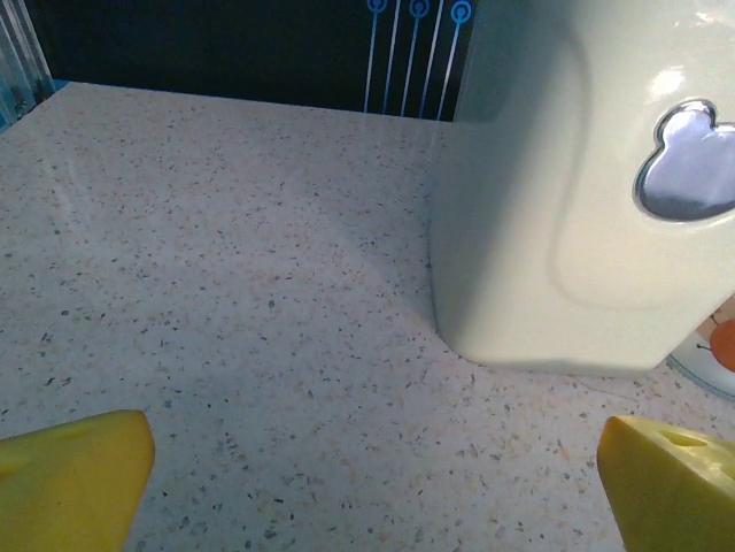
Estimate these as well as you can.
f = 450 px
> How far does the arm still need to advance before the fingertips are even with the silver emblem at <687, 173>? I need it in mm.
72
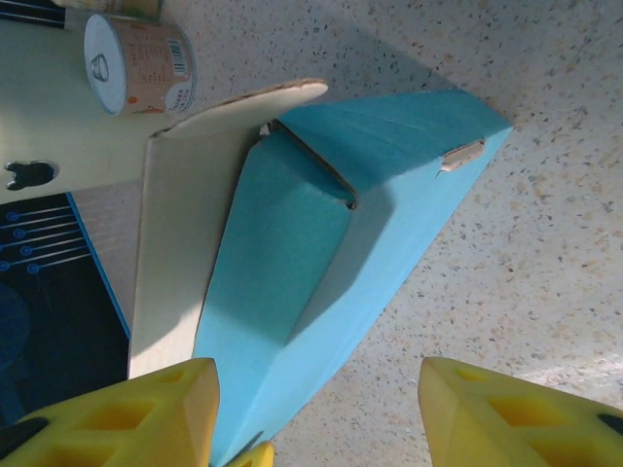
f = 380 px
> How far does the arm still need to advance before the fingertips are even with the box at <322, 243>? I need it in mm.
5
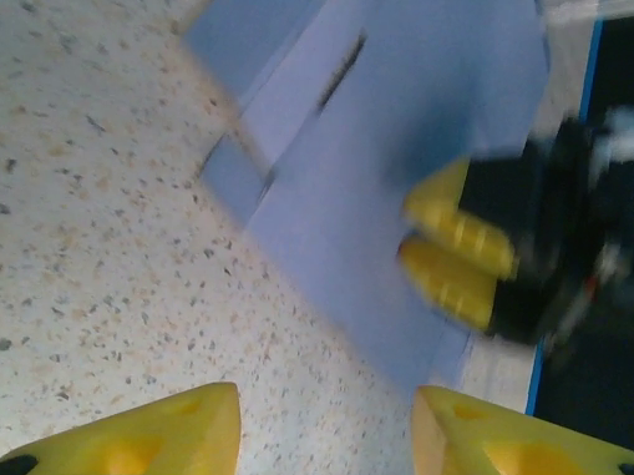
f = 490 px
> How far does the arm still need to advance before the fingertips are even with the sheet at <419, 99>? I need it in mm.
225
